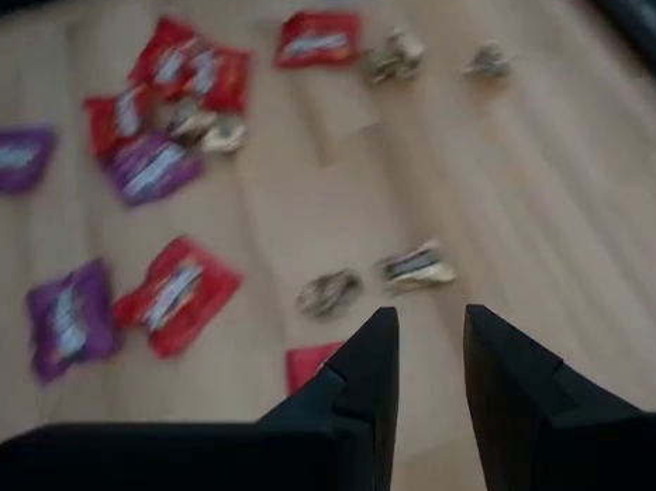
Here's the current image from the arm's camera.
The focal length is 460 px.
Operator: If the robot must leave behind whichever item appears nearer the bottom of the photo, which of the red packet at [189, 286] or the purple candy packet at [151, 168] does it take?
(A) the red packet (B) the purple candy packet
Robot: (B)
Operator: Would the purple candy packet at [151, 168] appear on the left or right if this photo were shown unmirrored?
(A) left (B) right
Robot: (A)
